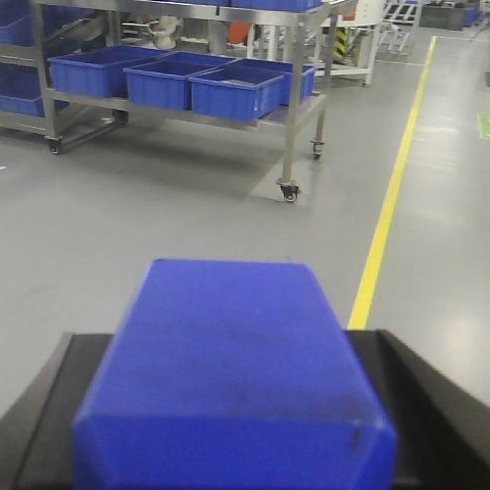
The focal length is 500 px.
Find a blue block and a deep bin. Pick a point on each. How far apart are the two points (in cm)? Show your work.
Blue block: pixel (231, 383), depth: about 7.5 cm
Deep bin: pixel (242, 94), depth: about 225.1 cm
Offset across the image: about 61.6 cm
Depth offset = 225.1 - 7.5 = 217.6 cm
Distance = sqrt(offset across the image^2 + depth offset^2) = sqrt(61.6^2 + 217.6^2) = 226.2 cm
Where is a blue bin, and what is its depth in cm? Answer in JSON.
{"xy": [88, 74], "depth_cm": 250.6}
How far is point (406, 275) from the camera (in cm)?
189.4
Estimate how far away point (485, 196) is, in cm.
250.6
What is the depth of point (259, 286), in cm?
10.4
